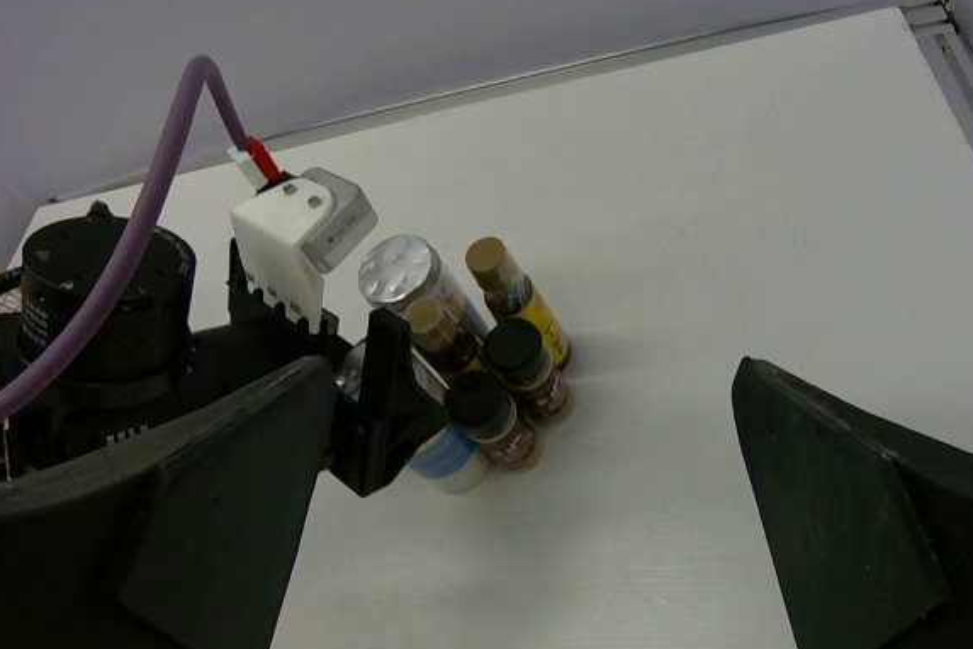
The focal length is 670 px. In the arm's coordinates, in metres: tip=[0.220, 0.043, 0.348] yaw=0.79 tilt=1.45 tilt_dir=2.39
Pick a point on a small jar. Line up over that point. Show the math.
Small jar: pixel (479, 406)
Going straight down, the gripper lands at: (690, 599)
Error right in the image ≈ -0.113 m
Error up in the image ≈ 0.108 m
Image right, in the arm's axes = (cos(yaw), sin(yaw)) = (cos(0.79), sin(0.79)) = (0.704, 0.710)
Image up, in the arm's axes = (-sin(yaw), cos(yaw)) = (-0.710, 0.704)
Move = error right × image right + error up × image up = -0.113 × (0.704, 0.710) + 0.108 × (-0.710, 0.704) = (-0.156, -0.004) m
New position = tip + move = (0.220, 0.043) + (-0.156, -0.004) = (0.064, 0.039) m
Length of the move = √((-0.156)² + (-0.004)²) = 0.156 m
Lined up already (within 0.02 m)? 0.156 ≥ 0.02, so no
